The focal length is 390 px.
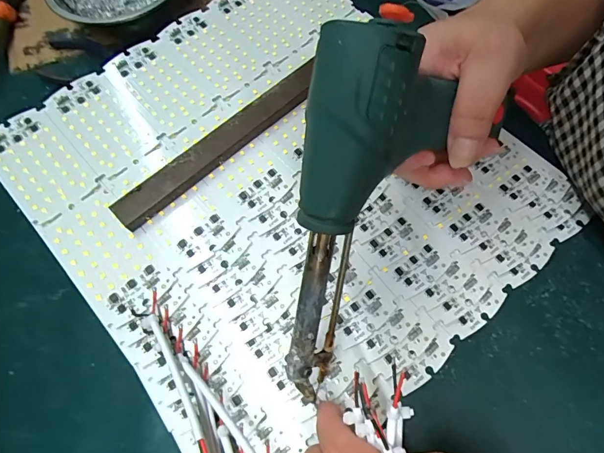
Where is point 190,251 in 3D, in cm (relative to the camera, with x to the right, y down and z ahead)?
(-7.1, 1.6, 25.2)

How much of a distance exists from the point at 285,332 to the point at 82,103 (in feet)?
0.742

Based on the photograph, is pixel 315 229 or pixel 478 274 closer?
pixel 315 229

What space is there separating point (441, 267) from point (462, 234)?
0.029 meters

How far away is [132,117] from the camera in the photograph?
0.949 ft

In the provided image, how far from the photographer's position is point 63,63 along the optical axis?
38.0cm

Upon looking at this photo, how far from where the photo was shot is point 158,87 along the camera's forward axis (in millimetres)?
302

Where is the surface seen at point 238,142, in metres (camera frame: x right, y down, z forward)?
(-0.044, -0.059, 0.273)

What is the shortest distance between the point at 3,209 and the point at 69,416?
0.553 ft

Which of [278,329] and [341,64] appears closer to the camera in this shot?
[341,64]

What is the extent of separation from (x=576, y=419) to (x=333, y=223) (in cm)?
18.6

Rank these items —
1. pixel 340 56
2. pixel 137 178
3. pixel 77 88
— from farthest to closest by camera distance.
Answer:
pixel 77 88 > pixel 137 178 > pixel 340 56

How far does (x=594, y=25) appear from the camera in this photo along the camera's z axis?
0.274m

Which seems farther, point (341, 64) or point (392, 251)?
point (392, 251)

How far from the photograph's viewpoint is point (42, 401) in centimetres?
25.3

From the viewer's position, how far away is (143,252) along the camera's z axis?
9.96 inches

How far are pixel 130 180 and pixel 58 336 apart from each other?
11.4 cm

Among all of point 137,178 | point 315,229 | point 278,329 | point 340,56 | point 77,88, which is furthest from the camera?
point 77,88

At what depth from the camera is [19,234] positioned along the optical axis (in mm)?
303

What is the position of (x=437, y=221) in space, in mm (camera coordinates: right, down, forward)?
(94, -4, 261)

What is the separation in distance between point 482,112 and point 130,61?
0.268 metres

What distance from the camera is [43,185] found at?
0.897ft

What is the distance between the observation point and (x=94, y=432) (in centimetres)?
24.1
